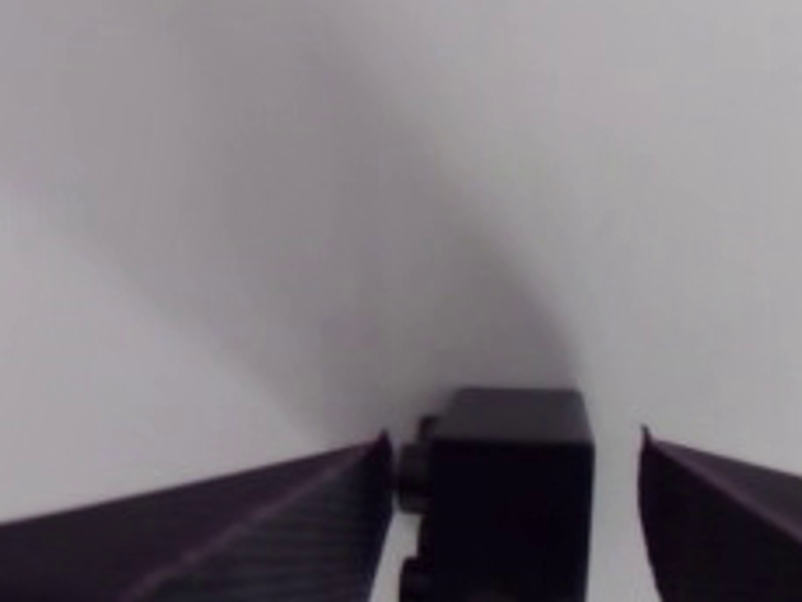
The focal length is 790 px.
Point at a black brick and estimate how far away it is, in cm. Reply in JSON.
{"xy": [506, 537], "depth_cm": 9.3}
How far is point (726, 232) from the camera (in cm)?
12.0
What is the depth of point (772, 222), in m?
0.12
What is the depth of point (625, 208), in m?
0.12
